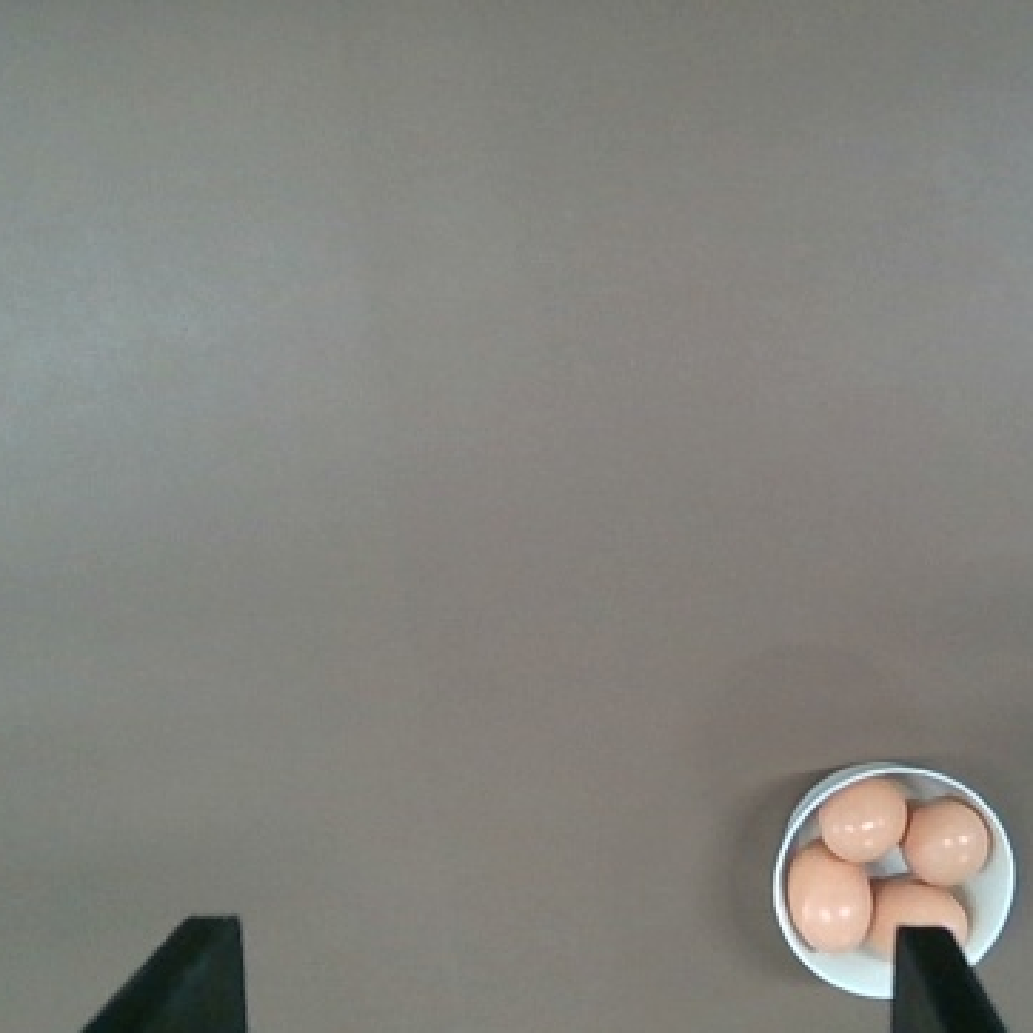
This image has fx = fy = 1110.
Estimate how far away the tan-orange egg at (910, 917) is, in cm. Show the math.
True size ~ 4.6 cm
Opposite edges: (874, 917), (965, 917)
Apparent size = 965 - 874 = 91 px
Depth = focal length * true size / apparent size = 1110 * 4.6 / 91 = 56.1 cm
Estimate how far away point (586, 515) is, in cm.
55.7
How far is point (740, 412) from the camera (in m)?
0.553
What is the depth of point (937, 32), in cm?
53.4
